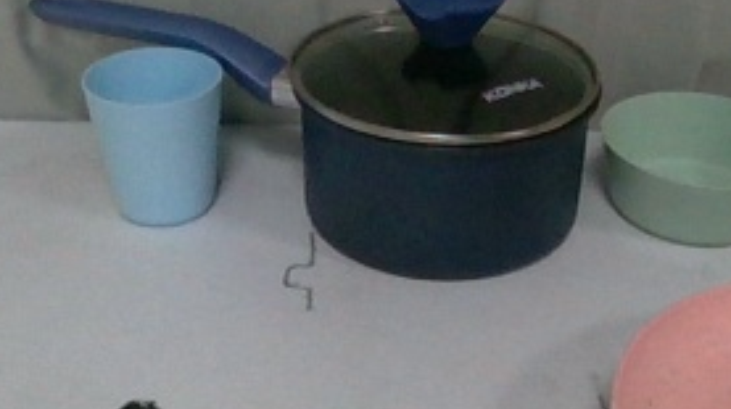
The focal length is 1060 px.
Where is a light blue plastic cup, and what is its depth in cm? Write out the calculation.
Location: (164, 120)
Endpoints: (151, 48), (151, 225)
Apparent span = 225 - 48 = 177 px
Physical span: about 10.1 cm
Distance from the camera = focal length * physical span / apparent span = 1060 * 10.1 / 177 = 60.5 cm
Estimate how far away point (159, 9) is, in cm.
63.9
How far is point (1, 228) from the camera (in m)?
0.60
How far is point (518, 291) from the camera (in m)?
0.56
